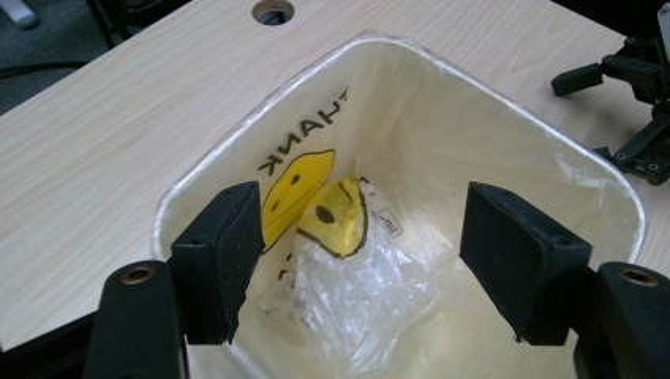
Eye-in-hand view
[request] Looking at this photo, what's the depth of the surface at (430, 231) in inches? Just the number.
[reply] 10.7
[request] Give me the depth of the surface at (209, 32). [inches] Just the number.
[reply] 15.4
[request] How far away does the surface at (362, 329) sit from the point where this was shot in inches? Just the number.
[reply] 9.4
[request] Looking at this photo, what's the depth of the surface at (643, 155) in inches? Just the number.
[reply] 10.4
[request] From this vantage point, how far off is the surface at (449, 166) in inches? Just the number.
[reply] 8.5
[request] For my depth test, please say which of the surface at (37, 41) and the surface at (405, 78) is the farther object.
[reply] surface at (37, 41)
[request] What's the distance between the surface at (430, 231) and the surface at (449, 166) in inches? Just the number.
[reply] 3.0
